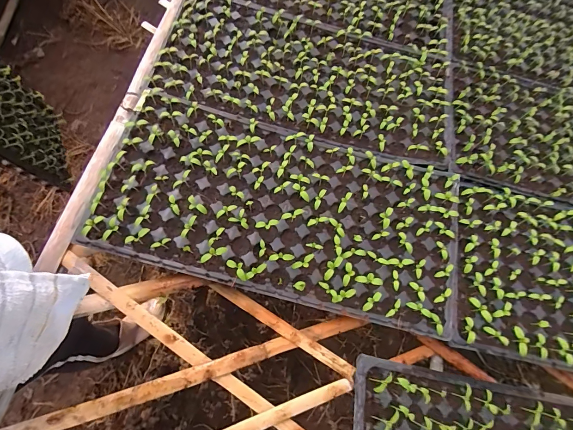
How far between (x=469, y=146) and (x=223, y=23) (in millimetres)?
580

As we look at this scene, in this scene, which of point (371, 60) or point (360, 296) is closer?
point (360, 296)

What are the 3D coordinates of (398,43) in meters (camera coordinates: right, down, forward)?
(0.269, -0.412, 0.788)

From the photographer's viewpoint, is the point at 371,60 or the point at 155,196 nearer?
the point at 155,196

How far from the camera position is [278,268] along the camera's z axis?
0.536 metres

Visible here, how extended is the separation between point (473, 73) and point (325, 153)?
1.494ft

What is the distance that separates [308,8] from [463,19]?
402mm

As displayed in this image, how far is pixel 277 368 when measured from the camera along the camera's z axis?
48.77 inches

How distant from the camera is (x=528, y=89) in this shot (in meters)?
0.800

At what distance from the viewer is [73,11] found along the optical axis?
1.864m

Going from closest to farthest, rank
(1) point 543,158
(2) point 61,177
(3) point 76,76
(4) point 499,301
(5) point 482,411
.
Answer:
(5) point 482,411 → (4) point 499,301 → (1) point 543,158 → (2) point 61,177 → (3) point 76,76

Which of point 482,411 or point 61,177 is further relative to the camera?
point 61,177

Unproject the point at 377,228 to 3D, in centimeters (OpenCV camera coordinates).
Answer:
(16.3, 2.4, 58.8)

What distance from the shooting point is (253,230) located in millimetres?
552

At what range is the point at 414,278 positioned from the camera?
555mm

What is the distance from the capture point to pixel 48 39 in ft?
5.897

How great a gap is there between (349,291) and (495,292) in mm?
266

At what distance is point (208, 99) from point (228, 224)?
0.864ft

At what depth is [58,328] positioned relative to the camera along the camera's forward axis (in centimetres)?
28.1

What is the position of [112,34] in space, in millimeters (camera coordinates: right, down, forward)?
(-994, -1031, 1874)

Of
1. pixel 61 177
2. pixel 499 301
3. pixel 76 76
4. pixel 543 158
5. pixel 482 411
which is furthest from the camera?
pixel 76 76

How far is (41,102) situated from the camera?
1010 millimetres

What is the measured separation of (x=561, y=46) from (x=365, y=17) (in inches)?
22.26
